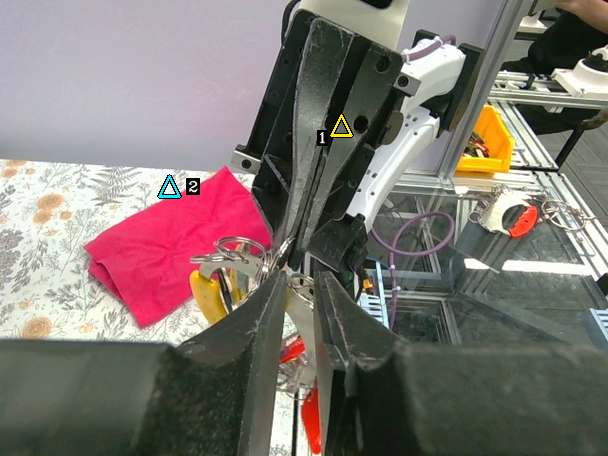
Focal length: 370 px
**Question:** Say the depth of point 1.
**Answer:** 181 millimeters.

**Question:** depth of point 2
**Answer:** 733 millimeters.

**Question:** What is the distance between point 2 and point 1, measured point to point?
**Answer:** 625 millimeters.

